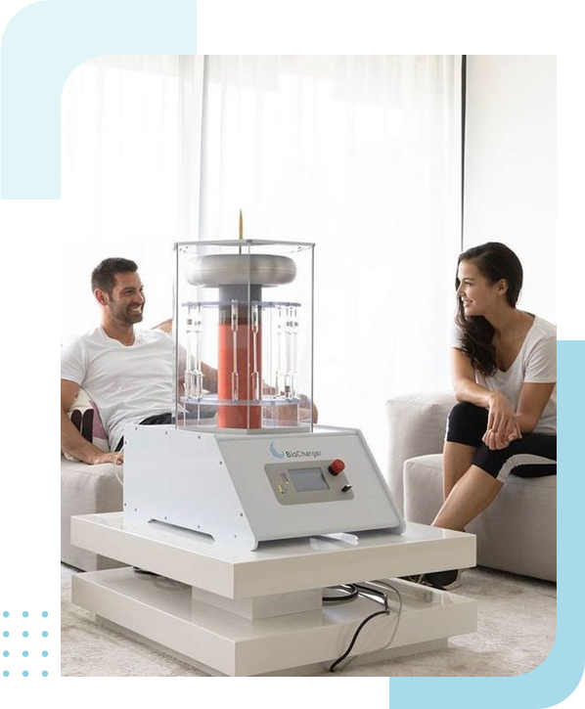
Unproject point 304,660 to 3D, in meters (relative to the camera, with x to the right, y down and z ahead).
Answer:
(0.02, 0.53, 1.75)

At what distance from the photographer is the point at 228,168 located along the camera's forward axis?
12.3 feet

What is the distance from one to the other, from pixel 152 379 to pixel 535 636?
4.59ft

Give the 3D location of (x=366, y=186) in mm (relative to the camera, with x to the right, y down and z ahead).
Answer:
(301, -686, 4105)

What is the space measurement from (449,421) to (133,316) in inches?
40.1

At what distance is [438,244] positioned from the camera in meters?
4.26

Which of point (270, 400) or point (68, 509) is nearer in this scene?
point (270, 400)

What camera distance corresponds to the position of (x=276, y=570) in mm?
1696

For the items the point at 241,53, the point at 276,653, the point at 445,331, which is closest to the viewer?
the point at 276,653

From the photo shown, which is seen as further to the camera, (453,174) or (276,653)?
(453,174)

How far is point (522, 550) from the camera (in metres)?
2.61

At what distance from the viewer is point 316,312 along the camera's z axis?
156 inches

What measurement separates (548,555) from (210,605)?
1.05 meters

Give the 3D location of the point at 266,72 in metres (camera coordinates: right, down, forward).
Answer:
(-0.10, -1.06, 3.80)

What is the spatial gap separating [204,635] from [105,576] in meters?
0.50

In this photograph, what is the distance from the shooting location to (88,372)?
2.95 m

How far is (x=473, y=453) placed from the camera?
2.66 m

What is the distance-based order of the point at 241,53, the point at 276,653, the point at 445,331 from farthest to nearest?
the point at 445,331 → the point at 241,53 → the point at 276,653

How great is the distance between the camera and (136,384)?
9.80 ft

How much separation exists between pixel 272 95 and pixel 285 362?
2.08 meters

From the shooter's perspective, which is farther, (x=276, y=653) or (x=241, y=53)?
(x=241, y=53)

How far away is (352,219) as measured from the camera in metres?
4.08

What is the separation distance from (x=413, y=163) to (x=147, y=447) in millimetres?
2474
